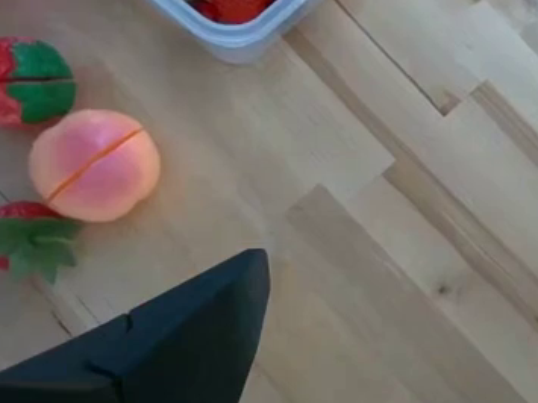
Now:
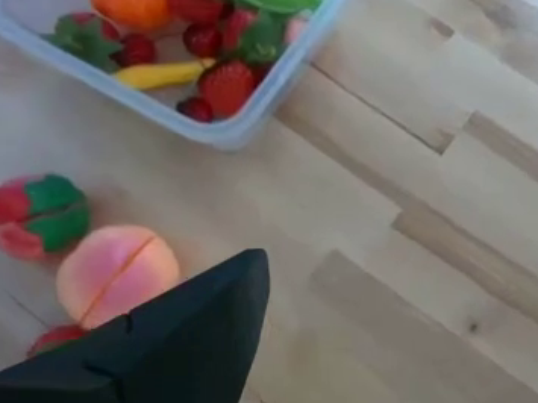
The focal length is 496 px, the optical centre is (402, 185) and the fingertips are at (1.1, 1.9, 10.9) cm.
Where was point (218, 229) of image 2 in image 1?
[207, 138]
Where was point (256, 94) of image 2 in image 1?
[269, 10]
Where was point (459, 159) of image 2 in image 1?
[461, 124]
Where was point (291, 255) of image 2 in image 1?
[276, 180]
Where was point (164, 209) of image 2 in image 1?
[154, 105]
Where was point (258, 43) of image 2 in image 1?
out of view
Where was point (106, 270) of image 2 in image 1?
[86, 152]
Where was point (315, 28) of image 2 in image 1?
out of view
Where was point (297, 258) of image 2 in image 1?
[281, 184]
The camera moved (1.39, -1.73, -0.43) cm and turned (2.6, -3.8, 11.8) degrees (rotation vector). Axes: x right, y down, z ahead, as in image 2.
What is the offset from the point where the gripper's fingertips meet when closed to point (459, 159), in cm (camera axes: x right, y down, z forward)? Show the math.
In image 1: (461, 124)
Lens distortion: small
Corrected for the turn = (461, 124) rotated by (-2.6, 3.8, -11.8) degrees = (483, 132)
Disparity in y = 132 - 159 = -27 px
Pixels from centre = 132 - 185 = -53 px
Depth = (focal length × move down - pixels from centre × move ahead) / disparity = (496 × (-1.73) - (-53) × (-0.43)) / (-27) = (-858.08 - 22.79) / (-27) = -880.87 / (-27) = 32.6 cm
Right of the camera = (x - centre x) × depth / focal length = (459 - 402) × 32.6 / 496 = 3.7 cm
Down from the camera = (y - centre y) × depth / focal length = (159 - 185) × 32.6 / 496 = -1.7 cm
Offset = (right, down, depth) - fingertips = (3.7, -1.7, 32.6) - (1.1, 1.9, 10.9) = (2.6, -3.6, 21.7) cm
Between the fingers? no
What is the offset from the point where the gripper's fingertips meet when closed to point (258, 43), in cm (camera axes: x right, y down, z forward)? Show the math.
In image 1: out of view, so can't triangulate
Estimated depth ≈ 29.7 cm
Right of the camera = (x - centre x) × depth / focal length = (258 - 402) × 29.7 / 496 = -8.6 cm
Down from the camera = (y - centre y) × depth / focal length = (43 - 185) × 29.7 / 496 = -8.5 cm
Offset = (right, down, depth) - fingertips = (-8.6, -8.5, 29.7) - (1.1, 1.9, 10.9) = (-9.7, -10.4, 18.8) cm
Between the fingers? no
